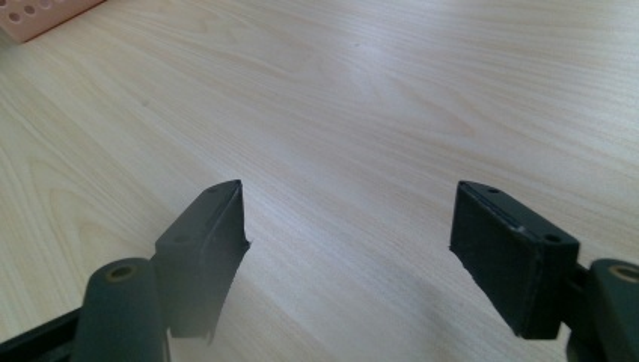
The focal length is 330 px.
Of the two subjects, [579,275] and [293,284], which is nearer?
[579,275]

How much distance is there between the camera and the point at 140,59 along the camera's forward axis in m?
0.278

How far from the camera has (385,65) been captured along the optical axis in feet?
0.731

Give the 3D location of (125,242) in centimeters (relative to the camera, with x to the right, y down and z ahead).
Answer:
(-10.0, 3.2, 16.9)

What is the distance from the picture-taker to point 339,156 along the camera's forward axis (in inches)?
7.17

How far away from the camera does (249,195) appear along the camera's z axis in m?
0.176

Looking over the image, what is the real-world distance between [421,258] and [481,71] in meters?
0.134

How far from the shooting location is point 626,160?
0.506 ft

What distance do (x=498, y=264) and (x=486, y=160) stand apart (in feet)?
0.333

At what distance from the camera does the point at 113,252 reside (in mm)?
167

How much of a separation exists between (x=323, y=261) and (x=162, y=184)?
107mm

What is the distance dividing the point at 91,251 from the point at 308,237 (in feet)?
0.376

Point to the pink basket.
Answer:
(38, 14)

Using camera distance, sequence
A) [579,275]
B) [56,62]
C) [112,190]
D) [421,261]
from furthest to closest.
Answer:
[56,62] → [112,190] → [421,261] → [579,275]

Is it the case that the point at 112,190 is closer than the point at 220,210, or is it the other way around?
the point at 220,210

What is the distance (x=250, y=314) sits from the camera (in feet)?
0.453

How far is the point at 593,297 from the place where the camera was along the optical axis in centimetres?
6.1

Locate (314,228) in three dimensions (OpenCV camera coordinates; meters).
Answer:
(-0.002, 0.023, 0.158)
